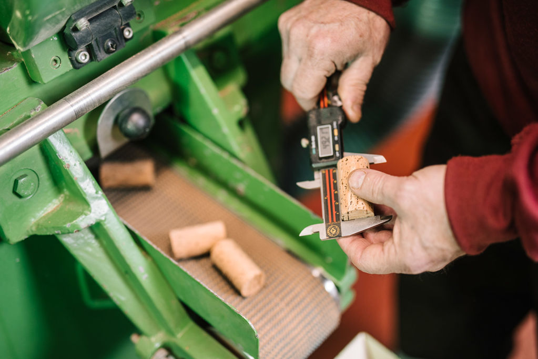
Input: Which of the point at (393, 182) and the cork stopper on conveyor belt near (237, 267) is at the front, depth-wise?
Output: The point at (393, 182)
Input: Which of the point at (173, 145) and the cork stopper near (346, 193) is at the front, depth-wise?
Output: The cork stopper near (346, 193)
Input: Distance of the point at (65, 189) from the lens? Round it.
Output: About 21 inches
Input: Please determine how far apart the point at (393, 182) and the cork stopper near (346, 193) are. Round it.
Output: About 2 inches
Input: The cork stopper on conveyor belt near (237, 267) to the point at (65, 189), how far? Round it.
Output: About 6 inches
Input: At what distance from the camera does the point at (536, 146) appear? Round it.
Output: About 18 inches
